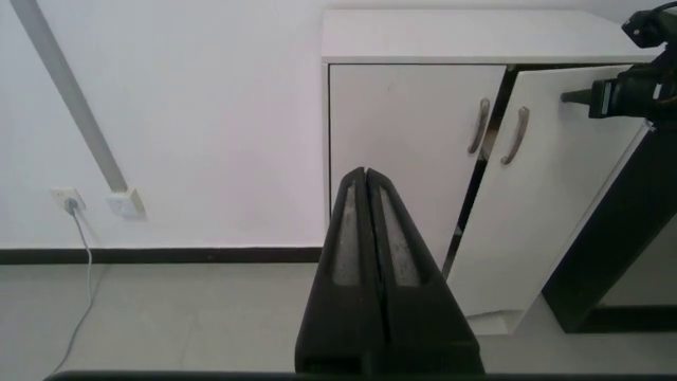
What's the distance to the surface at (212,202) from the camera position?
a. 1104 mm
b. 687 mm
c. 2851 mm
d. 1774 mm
a.
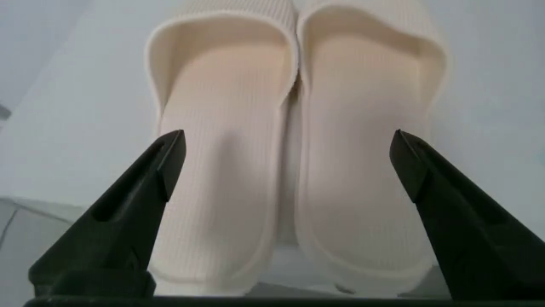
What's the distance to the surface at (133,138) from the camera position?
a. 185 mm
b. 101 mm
a.
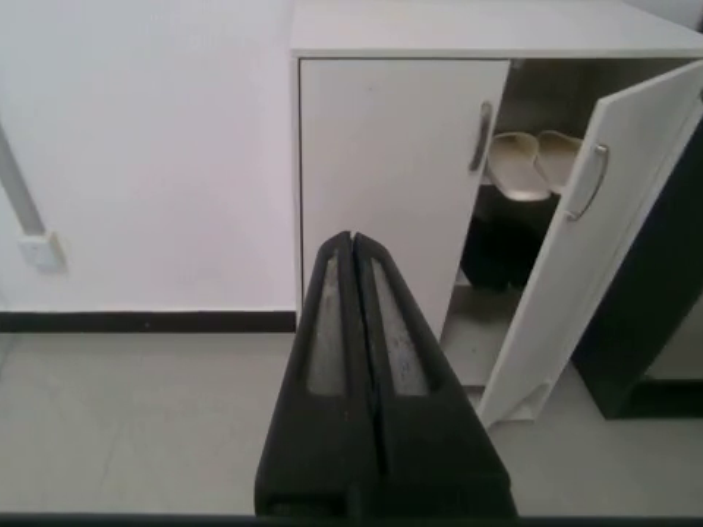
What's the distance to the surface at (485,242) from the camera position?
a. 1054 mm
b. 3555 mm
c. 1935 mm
a.
